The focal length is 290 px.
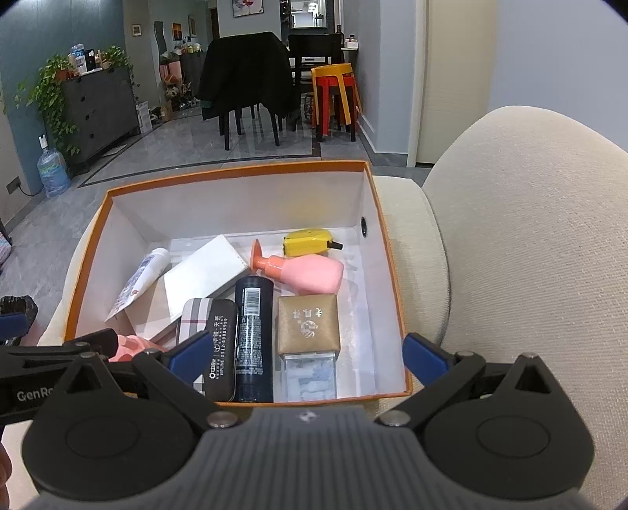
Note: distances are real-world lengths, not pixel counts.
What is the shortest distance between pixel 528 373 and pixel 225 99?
209.9 cm

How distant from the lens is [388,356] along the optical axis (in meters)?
0.231

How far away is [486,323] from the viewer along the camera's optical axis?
26.5cm

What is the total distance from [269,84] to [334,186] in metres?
1.737

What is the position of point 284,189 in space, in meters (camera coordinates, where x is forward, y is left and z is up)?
(0.299, 0.029, 0.078)

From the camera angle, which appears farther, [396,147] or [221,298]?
[396,147]

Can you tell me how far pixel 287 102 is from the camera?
1.735 metres

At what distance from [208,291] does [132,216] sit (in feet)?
0.456

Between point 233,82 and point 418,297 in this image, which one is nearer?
point 418,297

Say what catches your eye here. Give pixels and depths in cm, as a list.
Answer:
- beige sofa (530, 243): 22.1 cm
- gold box (308, 321): 26.7 cm
- pink pump bottle (302, 272): 29.8 cm
- dark cylinder bottle (254, 337): 27.6 cm
- plaid case (222, 346): 26.1 cm
- orange box (243, 172): 27.4 cm

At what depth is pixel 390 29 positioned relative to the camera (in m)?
1.185

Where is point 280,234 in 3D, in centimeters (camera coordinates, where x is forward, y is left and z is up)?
(36.3, 4.0, 3.7)

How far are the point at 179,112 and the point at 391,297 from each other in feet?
14.739

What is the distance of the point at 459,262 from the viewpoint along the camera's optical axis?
1.108 feet

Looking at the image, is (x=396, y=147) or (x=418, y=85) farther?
(x=396, y=147)

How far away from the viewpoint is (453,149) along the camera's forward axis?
38.9 centimetres

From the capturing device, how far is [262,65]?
62.23 inches

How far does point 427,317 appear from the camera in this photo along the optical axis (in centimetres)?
33.2
